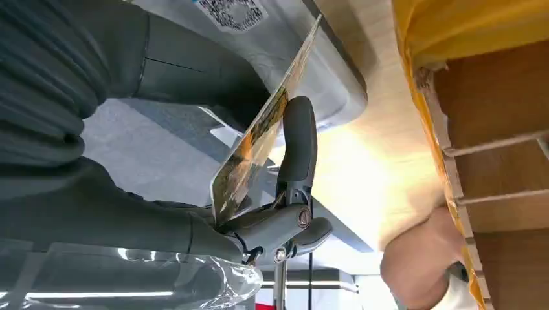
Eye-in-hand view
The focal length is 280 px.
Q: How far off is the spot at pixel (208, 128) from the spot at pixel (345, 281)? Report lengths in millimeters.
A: 4884 millimeters.
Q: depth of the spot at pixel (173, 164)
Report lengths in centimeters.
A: 201.7 centimeters.
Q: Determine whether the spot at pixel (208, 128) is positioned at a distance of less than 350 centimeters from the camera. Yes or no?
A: Yes.
